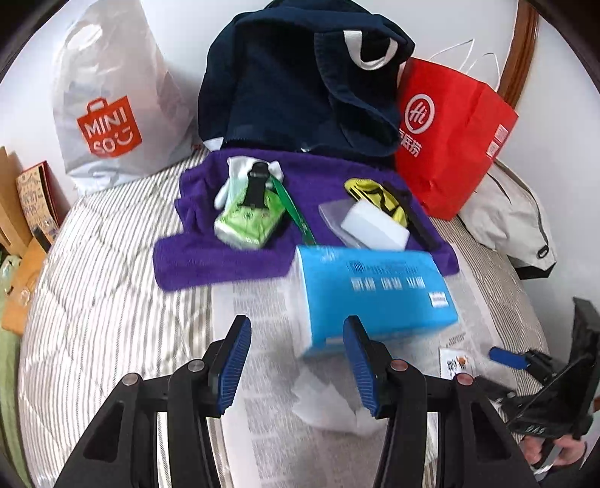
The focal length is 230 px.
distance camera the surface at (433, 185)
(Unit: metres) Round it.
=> about 0.34 m
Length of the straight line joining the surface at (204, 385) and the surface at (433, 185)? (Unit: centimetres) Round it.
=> about 41 cm
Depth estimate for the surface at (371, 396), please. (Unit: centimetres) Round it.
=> about 6 cm
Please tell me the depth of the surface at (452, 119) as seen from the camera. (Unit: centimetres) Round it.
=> about 27 cm
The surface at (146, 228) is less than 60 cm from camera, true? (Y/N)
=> Y
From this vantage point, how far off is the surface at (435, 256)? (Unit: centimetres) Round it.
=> about 27 cm
